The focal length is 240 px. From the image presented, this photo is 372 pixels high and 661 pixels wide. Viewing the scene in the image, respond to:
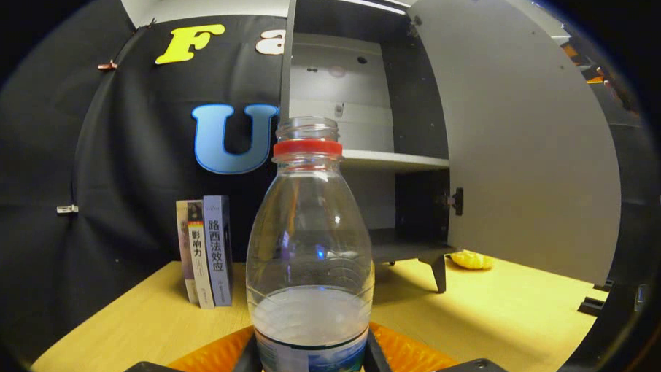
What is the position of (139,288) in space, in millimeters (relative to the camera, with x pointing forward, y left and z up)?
(387, 483, -278)

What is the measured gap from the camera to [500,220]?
32.4 centimetres

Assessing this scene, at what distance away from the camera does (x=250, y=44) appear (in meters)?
0.849

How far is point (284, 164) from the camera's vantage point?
10.7cm

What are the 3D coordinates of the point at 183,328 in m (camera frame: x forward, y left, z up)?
(0.276, 0.258, -0.278)

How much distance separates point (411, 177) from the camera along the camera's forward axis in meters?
0.617

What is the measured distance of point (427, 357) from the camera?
0.077 metres

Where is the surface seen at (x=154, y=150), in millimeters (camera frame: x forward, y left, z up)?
(658, 622, 170)

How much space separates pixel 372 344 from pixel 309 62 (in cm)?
85.4

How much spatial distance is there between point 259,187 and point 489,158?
0.685 m

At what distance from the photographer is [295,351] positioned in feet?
0.252

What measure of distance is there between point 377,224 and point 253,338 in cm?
60.9

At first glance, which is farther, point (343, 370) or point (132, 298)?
point (132, 298)

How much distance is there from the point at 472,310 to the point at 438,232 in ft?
0.726

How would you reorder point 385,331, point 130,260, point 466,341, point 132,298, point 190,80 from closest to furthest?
point 385,331
point 466,341
point 132,298
point 130,260
point 190,80

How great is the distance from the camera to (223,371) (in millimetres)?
64

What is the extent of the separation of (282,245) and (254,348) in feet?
0.243

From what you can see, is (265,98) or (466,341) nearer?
(466,341)

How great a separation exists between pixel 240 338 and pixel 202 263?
356 mm

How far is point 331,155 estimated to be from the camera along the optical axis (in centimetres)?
10.9

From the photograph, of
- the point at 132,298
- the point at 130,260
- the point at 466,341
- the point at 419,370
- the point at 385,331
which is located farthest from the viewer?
the point at 130,260

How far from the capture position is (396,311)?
0.395 m

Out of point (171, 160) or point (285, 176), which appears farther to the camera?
point (171, 160)
